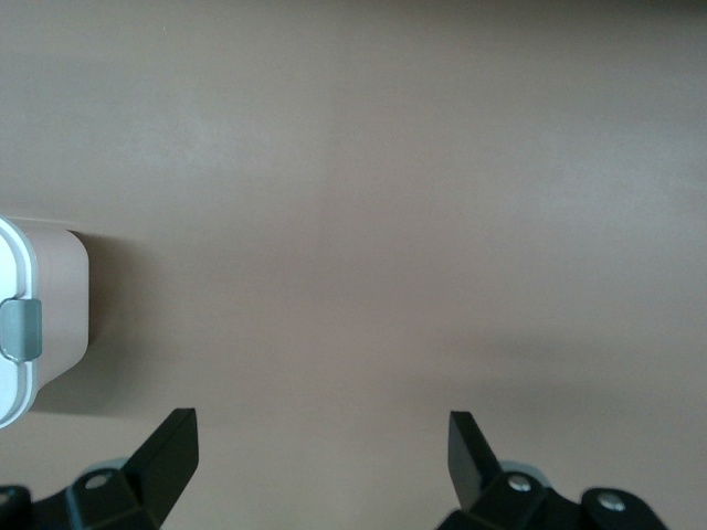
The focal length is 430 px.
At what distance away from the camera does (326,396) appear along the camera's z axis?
1.964ft

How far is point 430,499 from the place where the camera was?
0.615 metres

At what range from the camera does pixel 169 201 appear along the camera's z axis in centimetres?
56.9

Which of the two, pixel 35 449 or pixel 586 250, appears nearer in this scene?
pixel 586 250

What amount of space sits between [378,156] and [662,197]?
381 millimetres

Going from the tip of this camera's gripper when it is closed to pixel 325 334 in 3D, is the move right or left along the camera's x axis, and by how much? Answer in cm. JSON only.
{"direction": "left", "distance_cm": 3.2}

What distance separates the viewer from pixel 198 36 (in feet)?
1.787

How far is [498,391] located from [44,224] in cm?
66.3

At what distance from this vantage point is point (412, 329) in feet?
1.923

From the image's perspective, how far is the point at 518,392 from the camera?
23.44 inches

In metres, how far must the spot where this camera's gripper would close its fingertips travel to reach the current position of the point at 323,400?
0.455

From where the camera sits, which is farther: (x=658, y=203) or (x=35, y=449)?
(x=35, y=449)

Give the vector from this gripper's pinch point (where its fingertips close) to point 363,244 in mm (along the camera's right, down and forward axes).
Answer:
(21, -89, 410)

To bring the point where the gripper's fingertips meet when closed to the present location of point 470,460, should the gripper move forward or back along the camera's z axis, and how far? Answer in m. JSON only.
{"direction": "back", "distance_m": 0.044}

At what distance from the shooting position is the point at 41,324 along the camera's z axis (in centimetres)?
45.2

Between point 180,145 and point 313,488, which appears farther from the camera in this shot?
point 313,488

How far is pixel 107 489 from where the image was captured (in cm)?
10.5

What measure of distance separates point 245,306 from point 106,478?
485mm

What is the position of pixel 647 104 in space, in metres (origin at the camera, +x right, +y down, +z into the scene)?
(0.379, -0.211, 0.549)

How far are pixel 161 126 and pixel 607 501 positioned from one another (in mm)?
605

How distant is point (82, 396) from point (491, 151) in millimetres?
660

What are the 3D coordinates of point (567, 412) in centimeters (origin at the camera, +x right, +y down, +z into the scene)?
(29.7, 20.6, 59.8)

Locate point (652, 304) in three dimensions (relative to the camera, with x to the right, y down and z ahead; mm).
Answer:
(405, 51, 579)

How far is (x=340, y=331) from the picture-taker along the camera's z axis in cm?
58.8

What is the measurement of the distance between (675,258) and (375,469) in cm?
50.6
